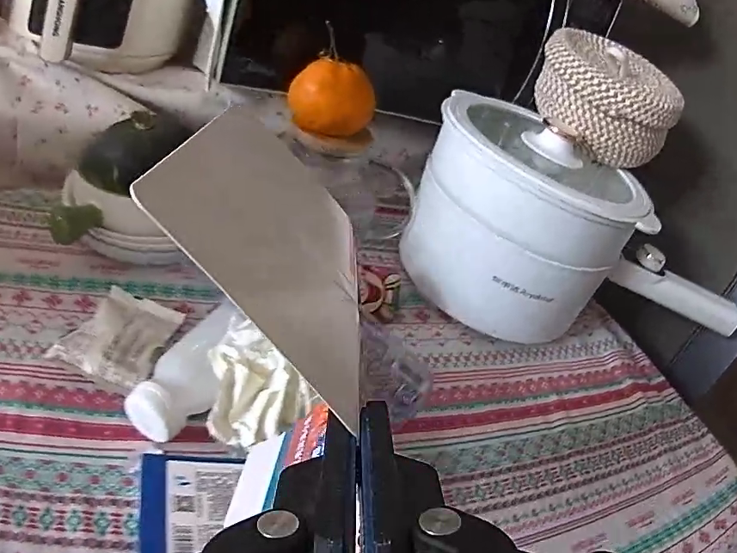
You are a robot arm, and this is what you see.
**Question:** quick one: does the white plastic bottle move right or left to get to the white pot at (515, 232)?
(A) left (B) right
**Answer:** (B) right

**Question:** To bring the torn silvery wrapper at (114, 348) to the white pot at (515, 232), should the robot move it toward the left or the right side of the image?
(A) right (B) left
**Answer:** (A) right

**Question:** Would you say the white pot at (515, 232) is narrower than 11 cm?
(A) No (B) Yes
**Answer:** (A) No

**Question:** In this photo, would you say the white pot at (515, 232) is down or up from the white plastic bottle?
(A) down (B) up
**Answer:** (B) up

